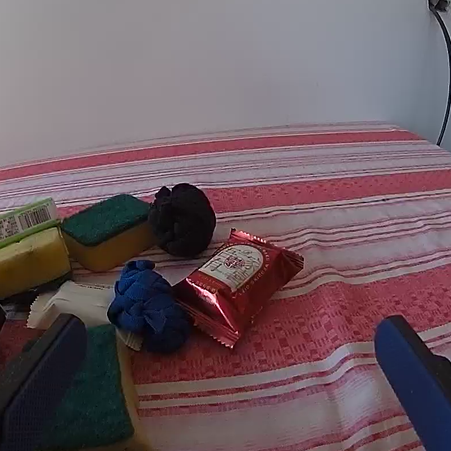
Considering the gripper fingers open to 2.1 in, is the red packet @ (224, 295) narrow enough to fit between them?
yes

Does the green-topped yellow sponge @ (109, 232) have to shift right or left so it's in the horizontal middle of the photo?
right

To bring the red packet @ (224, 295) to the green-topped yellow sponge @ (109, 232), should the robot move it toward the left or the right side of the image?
left

